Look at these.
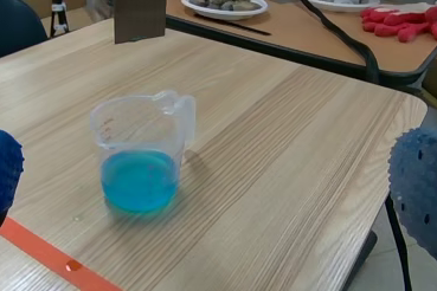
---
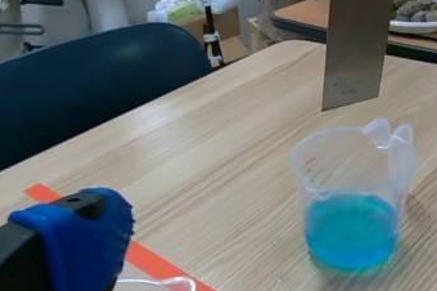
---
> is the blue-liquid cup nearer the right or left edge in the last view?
right
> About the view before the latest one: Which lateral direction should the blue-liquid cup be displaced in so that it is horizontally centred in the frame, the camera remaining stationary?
right
